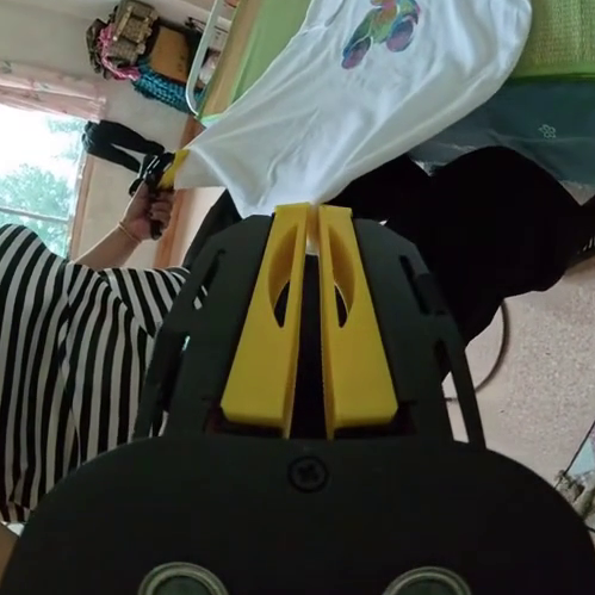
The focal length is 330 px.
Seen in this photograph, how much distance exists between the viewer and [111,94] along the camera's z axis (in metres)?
2.809

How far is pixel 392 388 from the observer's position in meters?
0.069

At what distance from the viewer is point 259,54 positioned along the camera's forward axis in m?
0.890

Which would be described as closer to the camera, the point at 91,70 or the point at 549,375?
the point at 549,375

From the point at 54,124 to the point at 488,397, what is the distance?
4.315m

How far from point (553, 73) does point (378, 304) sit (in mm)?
385

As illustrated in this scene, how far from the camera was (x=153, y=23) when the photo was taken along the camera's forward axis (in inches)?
83.27

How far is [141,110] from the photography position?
3061 millimetres

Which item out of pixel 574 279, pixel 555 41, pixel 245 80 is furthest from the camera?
pixel 245 80

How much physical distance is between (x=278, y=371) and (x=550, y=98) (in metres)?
0.426

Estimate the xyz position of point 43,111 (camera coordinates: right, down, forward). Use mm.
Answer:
(-2700, -1730, 2513)

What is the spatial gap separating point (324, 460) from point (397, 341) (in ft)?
0.108

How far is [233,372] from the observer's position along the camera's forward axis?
0.237ft

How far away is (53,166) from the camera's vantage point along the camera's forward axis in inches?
119.04

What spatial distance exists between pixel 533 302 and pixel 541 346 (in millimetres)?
124

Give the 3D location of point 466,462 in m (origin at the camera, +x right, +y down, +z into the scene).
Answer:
(0.029, 0.031, 0.053)

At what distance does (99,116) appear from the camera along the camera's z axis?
284.1 cm

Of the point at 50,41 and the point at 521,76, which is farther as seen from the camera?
the point at 50,41

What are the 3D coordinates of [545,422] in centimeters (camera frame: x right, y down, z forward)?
(65.7, 38.1, 75.1)

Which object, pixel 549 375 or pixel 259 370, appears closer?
pixel 259 370

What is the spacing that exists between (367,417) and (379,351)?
0.016 metres

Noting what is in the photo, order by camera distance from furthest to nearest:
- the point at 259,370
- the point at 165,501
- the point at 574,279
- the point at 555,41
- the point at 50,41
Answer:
the point at 50,41 → the point at 574,279 → the point at 555,41 → the point at 259,370 → the point at 165,501

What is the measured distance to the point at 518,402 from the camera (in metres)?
0.826
